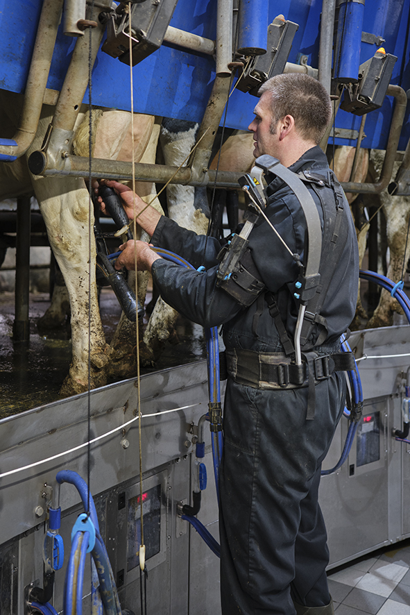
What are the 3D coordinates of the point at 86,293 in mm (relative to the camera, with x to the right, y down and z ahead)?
(-504, -57, 2588)

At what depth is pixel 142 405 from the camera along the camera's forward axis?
2119mm

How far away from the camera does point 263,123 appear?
1730 millimetres

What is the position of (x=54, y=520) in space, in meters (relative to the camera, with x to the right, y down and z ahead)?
(-0.41, 0.58, 1.67)

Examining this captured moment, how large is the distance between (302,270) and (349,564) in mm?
2204

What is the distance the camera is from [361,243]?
449 cm

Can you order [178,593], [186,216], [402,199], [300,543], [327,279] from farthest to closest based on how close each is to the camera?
[402,199], [186,216], [178,593], [300,543], [327,279]

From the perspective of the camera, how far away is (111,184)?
2211 mm

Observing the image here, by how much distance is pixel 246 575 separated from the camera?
1662mm

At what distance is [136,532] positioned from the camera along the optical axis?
2199mm

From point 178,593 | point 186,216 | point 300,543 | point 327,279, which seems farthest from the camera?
point 186,216

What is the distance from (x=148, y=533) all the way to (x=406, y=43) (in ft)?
9.05

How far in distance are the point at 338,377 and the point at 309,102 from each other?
0.81 metres

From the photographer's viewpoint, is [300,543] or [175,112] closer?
[300,543]

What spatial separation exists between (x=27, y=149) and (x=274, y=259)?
1163 millimetres

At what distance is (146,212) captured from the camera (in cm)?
209

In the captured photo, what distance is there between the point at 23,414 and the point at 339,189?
41.7 inches

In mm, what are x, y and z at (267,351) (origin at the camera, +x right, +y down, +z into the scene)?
(172, 121, 1676)

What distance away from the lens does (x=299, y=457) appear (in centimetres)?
167

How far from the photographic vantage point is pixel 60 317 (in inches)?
164

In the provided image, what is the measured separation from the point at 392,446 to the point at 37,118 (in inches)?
98.0

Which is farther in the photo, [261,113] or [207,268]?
[207,268]

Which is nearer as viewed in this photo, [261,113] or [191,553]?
[261,113]
